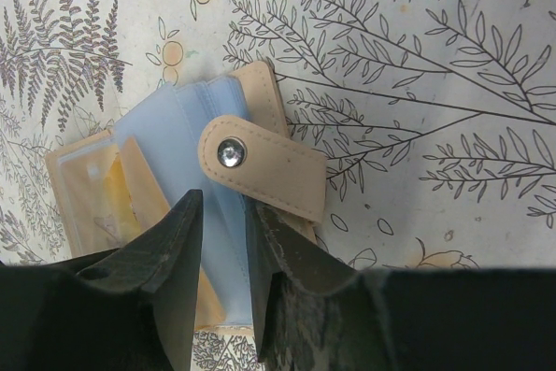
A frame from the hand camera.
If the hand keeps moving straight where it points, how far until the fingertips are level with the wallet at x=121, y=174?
3.5 cm
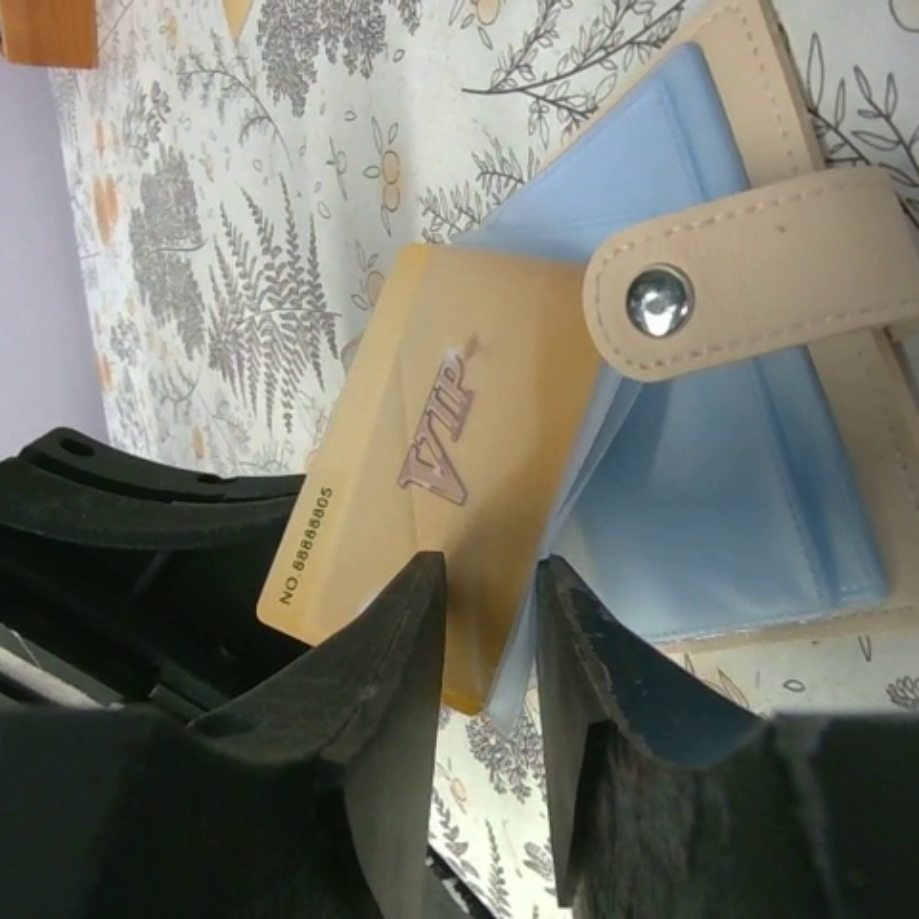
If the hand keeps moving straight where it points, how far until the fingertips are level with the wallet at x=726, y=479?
0.9 cm
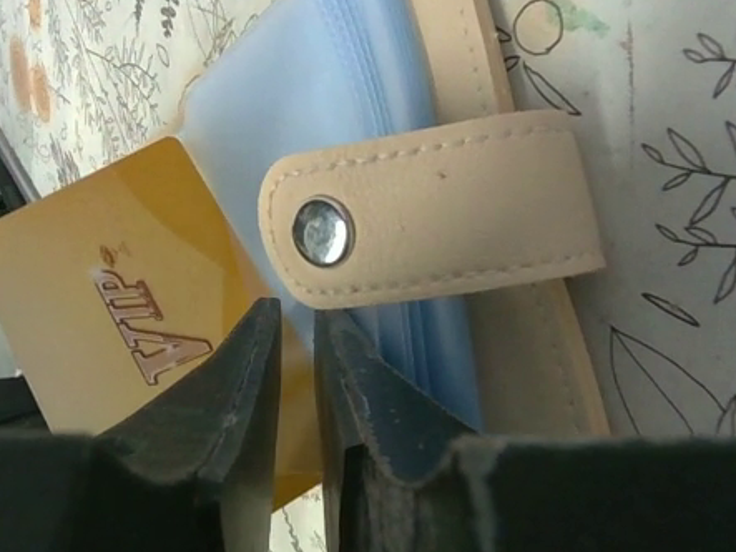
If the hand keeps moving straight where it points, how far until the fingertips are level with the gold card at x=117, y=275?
1.3 cm
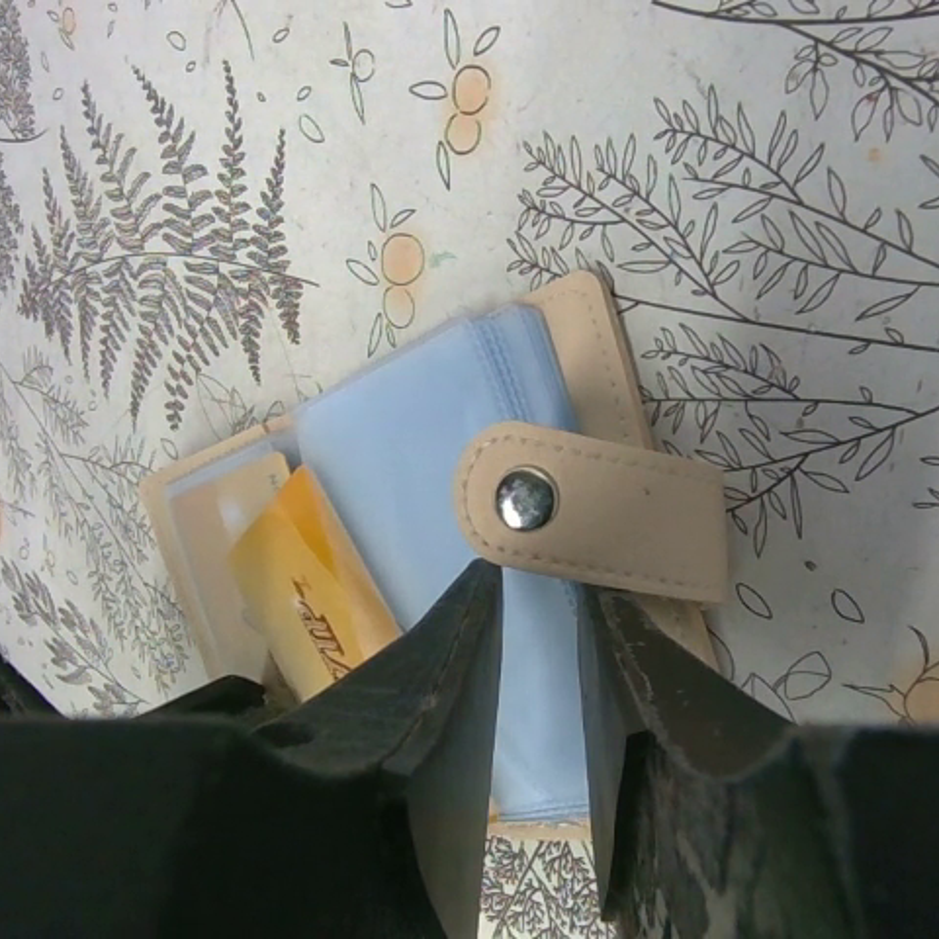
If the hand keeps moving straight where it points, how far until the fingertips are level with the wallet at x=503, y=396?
3.0 cm
